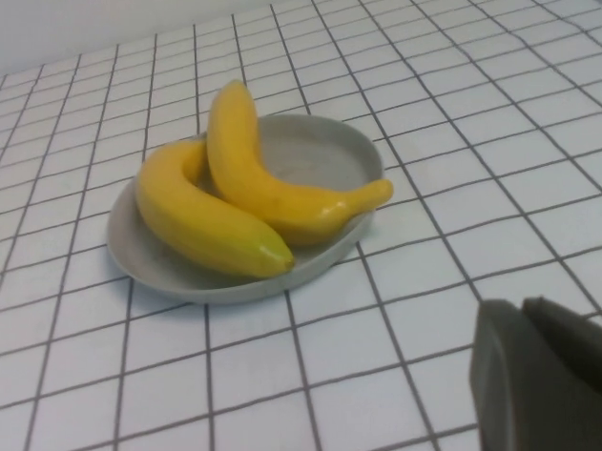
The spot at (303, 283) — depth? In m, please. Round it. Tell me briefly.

I'd say 0.35 m.

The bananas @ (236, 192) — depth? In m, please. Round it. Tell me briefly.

I'd say 0.37 m.

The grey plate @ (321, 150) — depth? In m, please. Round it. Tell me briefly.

I'd say 0.46 m.

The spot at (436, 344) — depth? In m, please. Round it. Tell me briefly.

I'd say 0.30 m.

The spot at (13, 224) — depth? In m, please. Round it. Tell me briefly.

I'd say 0.47 m.

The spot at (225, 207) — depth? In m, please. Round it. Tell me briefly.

I'd say 0.35 m.

